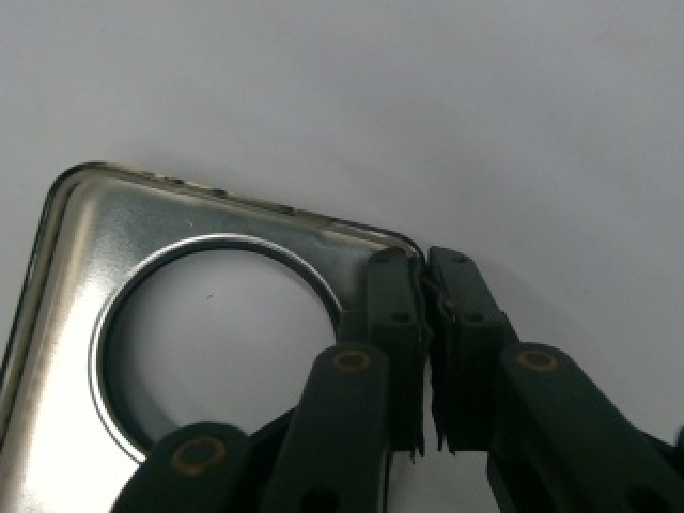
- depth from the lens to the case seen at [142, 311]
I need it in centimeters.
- 11.3 cm
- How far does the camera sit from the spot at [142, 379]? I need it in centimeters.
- 11.3 cm
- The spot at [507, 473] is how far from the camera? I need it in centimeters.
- 6.7 cm
